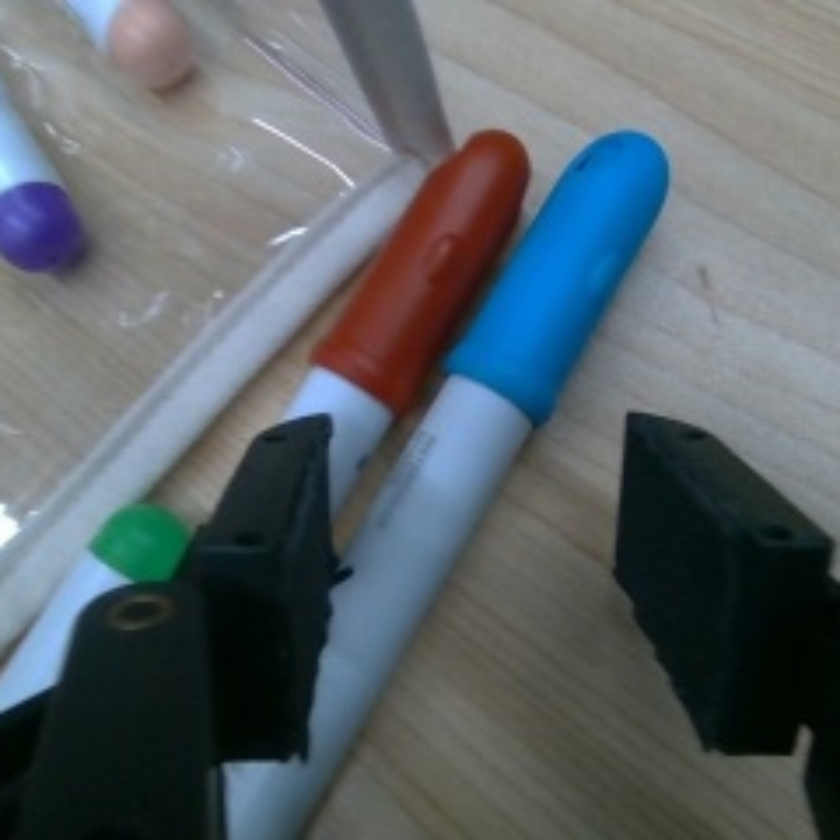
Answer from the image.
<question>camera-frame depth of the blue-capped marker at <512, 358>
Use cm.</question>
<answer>10.7 cm</answer>
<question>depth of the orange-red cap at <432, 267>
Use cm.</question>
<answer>11.3 cm</answer>
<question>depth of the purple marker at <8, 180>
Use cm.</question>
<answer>12.4 cm</answer>
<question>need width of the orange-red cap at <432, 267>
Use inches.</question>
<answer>0.6 in</answer>
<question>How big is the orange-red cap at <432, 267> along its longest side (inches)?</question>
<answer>1.7 in</answer>
